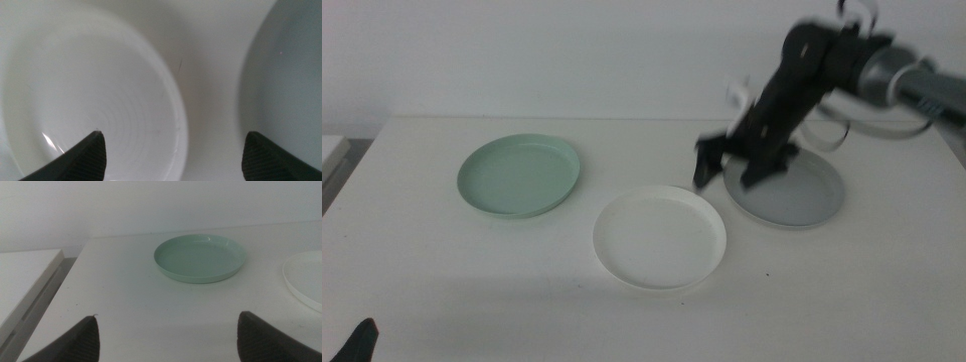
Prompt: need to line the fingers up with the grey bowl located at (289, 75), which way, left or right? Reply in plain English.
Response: In this image, the grey bowl located at (289, 75) sits on the gripper's right.

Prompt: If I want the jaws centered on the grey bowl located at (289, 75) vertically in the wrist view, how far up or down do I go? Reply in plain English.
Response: The gripper's vertical error to the grey bowl located at (289, 75), expressed in its own frame, is 28 mm up.

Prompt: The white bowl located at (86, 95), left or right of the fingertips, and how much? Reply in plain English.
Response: The TCP must translate sideways to align with the white bowl located at (86, 95), by 71 mm left.

